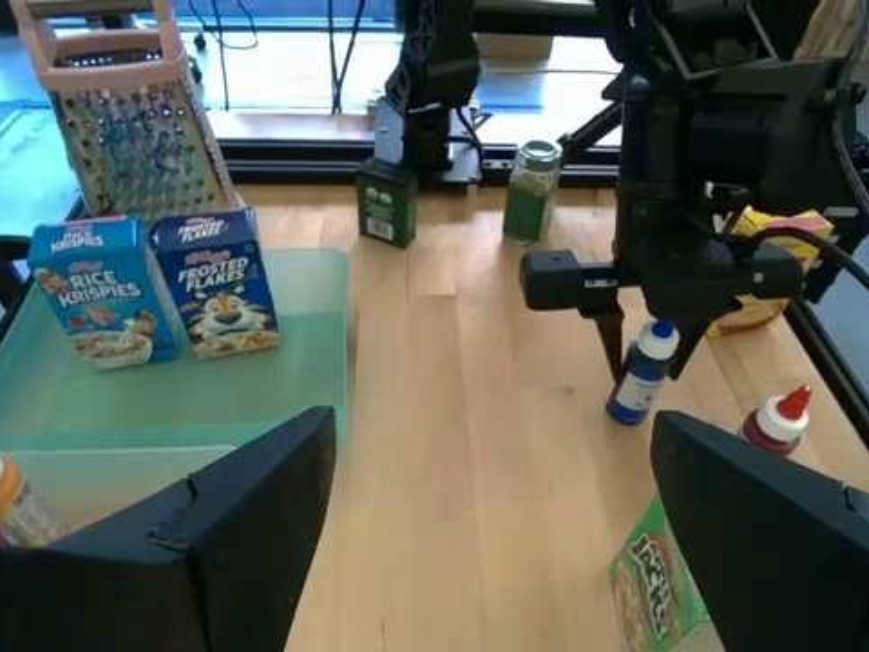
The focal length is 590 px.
Counting only the direction the gripper points, the box located at (209, 243) is ahead of the jaw tips by 33 centimeters.
Measured against the claw, the box located at (209, 243) lies left.
The distance from the fingertips to the blue-capped bottle is 35 centimeters.
